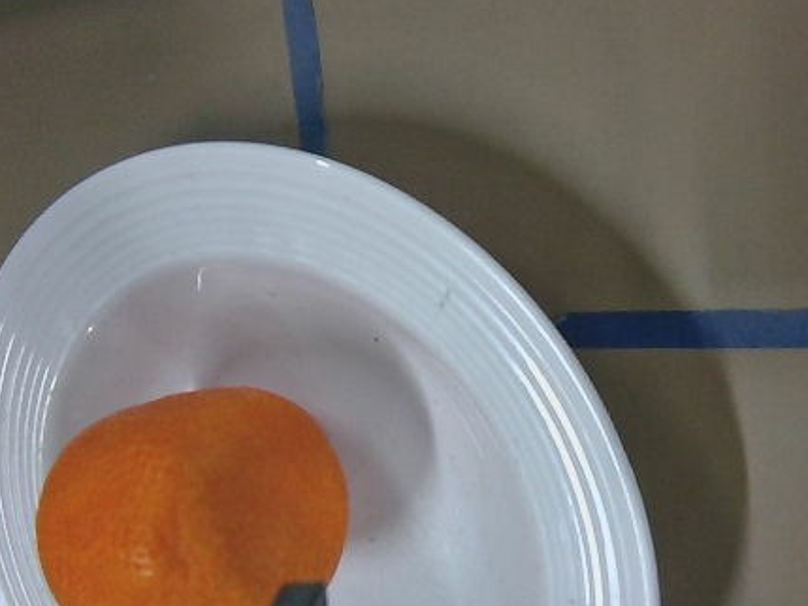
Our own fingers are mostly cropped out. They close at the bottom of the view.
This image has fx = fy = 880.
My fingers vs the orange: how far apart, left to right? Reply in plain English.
8.8 centimeters to the left to line up with the orange.
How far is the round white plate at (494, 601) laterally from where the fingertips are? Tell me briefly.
Around 2.1 centimeters to the left.
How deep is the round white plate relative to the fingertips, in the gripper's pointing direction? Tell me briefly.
Roughly 7.6 centimeters.
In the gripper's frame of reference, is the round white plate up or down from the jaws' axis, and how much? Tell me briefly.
Looks like 3.8 centimeters down.
